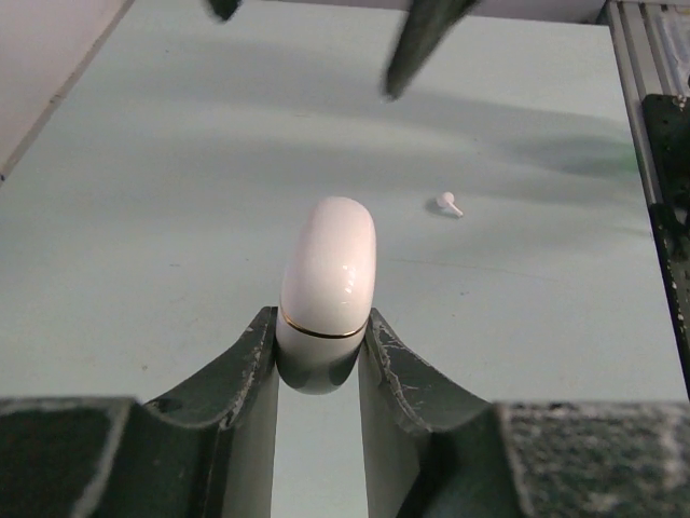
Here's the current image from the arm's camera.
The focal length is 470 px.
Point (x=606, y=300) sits 43.3 centimeters from the camera.
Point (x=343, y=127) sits 55.4 centimeters from the camera.
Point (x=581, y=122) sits 55.8 centimeters from the camera.
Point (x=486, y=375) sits 39.6 centimeters from the camera.
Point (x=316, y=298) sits 10.7 centimeters from the camera.
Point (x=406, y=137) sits 54.5 centimeters from the camera.
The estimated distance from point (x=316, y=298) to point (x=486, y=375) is 32.8 centimeters.
